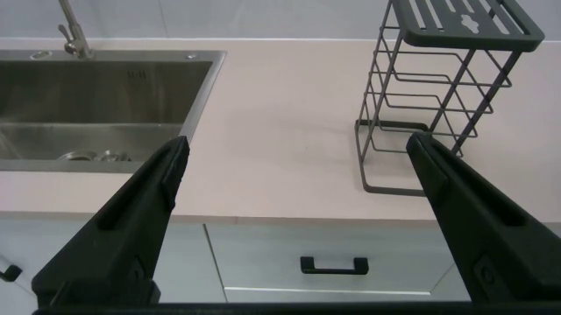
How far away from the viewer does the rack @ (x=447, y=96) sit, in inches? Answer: 15.7
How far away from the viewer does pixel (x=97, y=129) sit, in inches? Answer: 29.1
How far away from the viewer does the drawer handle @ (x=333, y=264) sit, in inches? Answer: 17.9
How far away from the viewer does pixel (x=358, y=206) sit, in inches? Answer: 14.2
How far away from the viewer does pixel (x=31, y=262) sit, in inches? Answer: 19.0
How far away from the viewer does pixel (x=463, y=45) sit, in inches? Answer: 10.1
